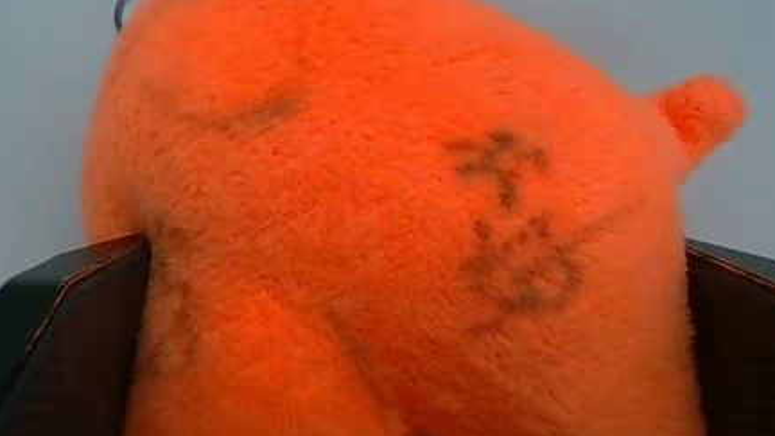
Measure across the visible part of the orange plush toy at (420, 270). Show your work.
Actual size ≈ 6.4 cm
Edges: (149, 270), (684, 270)
Size in pixels = 684 − 149 = 535 px
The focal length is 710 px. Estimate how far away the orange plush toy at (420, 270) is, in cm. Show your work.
Distance from the camera = focal length × actual size ÷ size in pixels = 710 × 6.4 ÷ 535 = 8.5 cm
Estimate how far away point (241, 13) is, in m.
0.09
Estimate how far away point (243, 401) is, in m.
0.08
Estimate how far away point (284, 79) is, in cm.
8.7
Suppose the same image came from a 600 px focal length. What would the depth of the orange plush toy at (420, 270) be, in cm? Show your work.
Distance from the camera = focal length × actual size ÷ size in pixels = 600 × 6.4 ÷ 535 = 7.2 cm
